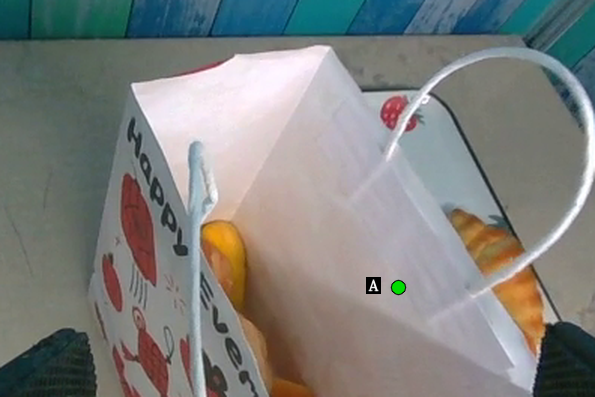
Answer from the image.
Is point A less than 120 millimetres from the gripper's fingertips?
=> no
